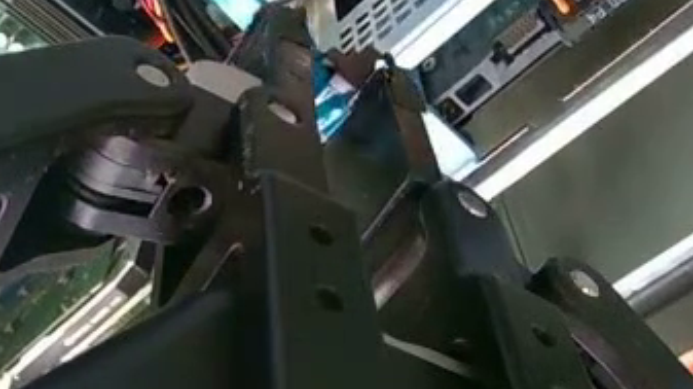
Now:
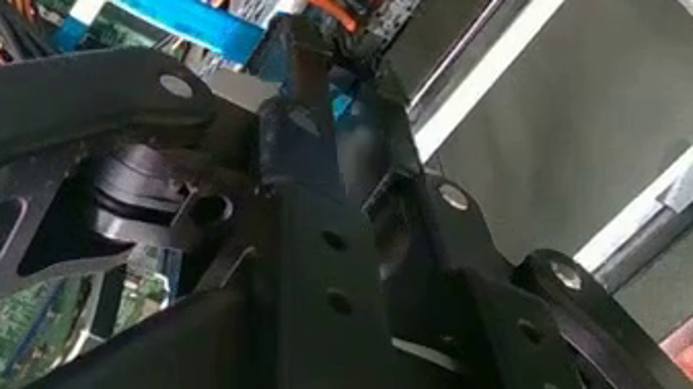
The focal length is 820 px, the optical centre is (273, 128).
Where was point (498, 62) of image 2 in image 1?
[666, 62]
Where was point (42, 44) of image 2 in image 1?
out of view
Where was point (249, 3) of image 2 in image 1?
out of view
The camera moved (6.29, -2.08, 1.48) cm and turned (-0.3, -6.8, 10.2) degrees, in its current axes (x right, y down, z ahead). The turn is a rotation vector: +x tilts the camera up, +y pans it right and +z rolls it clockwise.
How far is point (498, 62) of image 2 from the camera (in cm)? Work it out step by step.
Match in image 1: (666, 62)
Lens distortion: small
Without the rotation = (666, 62) rotated by (0.3, 6.8, -10.2) degrees = (773, -29)
Parallax in x = 773 - 498 = 275 px
Pixels from centre = 773 - 273 = 500 px
Depth = (focal length * move right - pixels from centre * move ahead) / parallax = (820 * 6.29 - 500 * 1.48) / 275 = (5157.8 - 740) / 275 = 4417.8 / 275 = 16.1 cm
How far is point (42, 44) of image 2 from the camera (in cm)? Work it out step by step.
Match in image 1: out of view, so can't triangulate
Estimated depth ~ 25.4 cm
